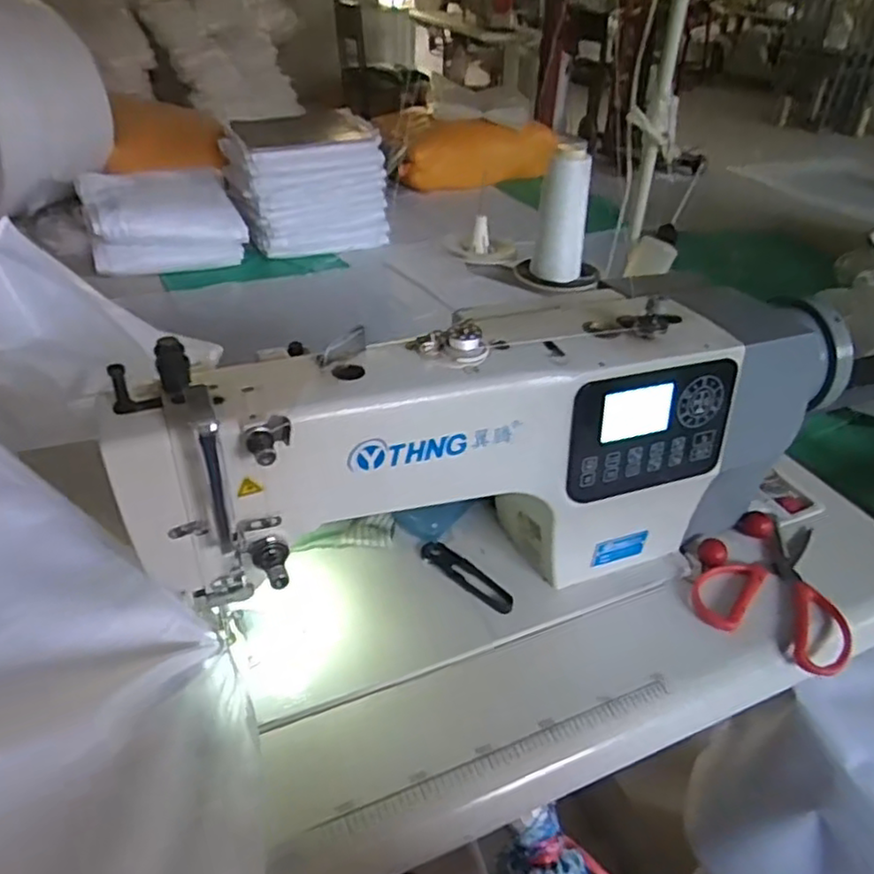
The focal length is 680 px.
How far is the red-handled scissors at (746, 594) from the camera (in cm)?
63.7
